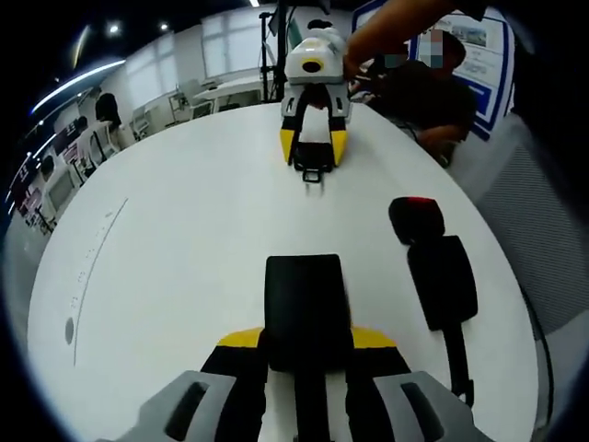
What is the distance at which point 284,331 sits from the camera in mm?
97

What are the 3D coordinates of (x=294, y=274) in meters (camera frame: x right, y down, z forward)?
(-0.006, 0.024, 0.117)

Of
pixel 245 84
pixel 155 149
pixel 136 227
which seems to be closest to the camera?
pixel 136 227

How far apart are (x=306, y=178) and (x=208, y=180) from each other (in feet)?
0.421

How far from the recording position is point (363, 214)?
182 mm

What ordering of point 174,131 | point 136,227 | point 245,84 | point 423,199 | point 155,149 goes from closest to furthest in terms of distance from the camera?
point 423,199, point 136,227, point 155,149, point 174,131, point 245,84

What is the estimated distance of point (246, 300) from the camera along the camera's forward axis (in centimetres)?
13.1

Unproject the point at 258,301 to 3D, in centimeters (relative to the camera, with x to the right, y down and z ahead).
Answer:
(-3.2, 4.7, 13.1)

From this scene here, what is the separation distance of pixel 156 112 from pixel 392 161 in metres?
4.614

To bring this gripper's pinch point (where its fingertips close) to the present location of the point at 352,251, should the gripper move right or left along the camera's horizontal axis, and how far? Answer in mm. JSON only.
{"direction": "right", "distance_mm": 37}

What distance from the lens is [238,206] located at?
192 mm

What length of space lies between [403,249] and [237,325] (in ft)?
0.482

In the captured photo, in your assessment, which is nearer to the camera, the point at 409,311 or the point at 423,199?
the point at 409,311

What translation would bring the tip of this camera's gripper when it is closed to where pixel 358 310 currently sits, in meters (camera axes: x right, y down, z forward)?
(0.035, -0.006, 0.010)

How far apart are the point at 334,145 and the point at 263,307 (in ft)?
0.658

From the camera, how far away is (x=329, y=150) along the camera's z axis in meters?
0.228

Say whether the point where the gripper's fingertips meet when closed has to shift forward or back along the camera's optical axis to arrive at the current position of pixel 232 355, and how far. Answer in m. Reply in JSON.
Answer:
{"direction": "back", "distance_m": 0.047}

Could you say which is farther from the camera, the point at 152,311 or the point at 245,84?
the point at 245,84

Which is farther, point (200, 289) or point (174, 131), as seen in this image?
point (174, 131)

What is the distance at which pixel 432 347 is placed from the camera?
0.102 meters

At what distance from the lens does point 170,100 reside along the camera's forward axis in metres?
2.637

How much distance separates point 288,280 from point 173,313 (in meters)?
0.101

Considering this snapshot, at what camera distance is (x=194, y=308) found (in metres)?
0.125

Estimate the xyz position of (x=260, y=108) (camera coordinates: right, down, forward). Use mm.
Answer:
(-121, -360, 457)

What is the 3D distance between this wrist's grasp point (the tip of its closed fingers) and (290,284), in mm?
32

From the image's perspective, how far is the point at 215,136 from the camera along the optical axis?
33.1cm

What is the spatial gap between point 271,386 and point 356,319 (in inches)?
2.86
